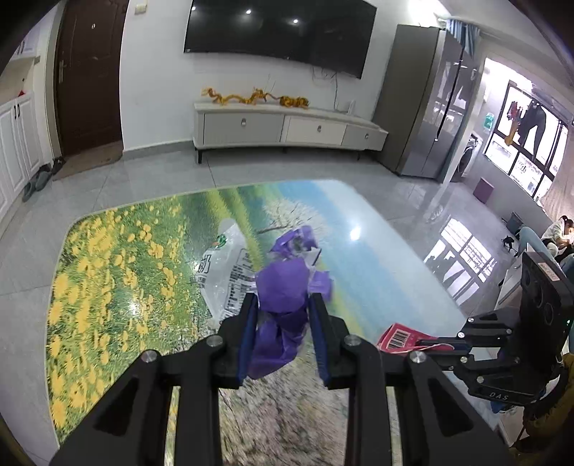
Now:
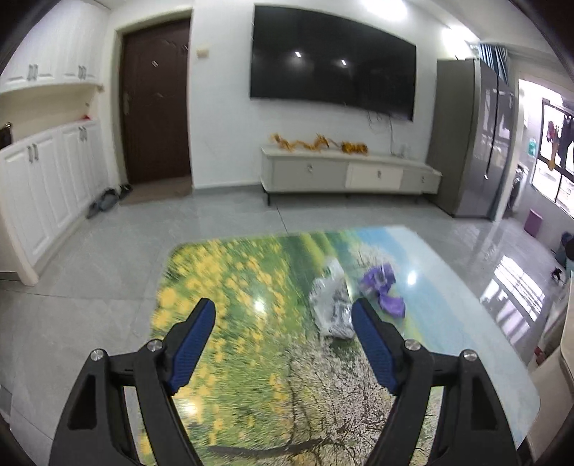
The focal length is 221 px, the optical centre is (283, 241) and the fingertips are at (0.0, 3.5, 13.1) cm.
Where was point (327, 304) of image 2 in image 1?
[220, 283]
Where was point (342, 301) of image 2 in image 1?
[244, 279]
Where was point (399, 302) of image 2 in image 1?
[324, 278]
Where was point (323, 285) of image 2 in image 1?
[213, 259]
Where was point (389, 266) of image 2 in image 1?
[309, 228]
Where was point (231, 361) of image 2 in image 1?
[116, 362]
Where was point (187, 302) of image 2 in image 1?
[76, 290]
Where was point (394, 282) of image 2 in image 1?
[315, 250]
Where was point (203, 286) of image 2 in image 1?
[92, 267]
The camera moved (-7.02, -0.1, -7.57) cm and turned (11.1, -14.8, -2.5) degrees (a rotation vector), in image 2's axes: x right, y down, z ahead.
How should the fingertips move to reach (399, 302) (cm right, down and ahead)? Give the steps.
Same point in image 1: (324, 278)
Lens distortion: too large to triangulate
Estimated depth: about 28.3 cm
Right of the camera: about 16.9 cm
Down from the camera: about 8.9 cm
Offset = (right, down, depth) - fingertips = (16.9, 8.9, 28.3) - (0.0, 3.5, 13.1) = (16.9, 5.4, 15.2) cm
Is that point where the fingertips would close? no
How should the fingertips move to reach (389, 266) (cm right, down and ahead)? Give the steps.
Same point in image 1: (309, 228)
Lens distortion: too large to triangulate
Estimated depth: about 32.0 cm
Right of the camera: about 16.6 cm
Down from the camera: about 3.8 cm
Offset = (right, down, depth) - fingertips = (16.6, 3.8, 32.0) - (0.0, 3.5, 13.1) = (16.6, 0.3, 18.9) cm
Is that point where the fingertips would close? no
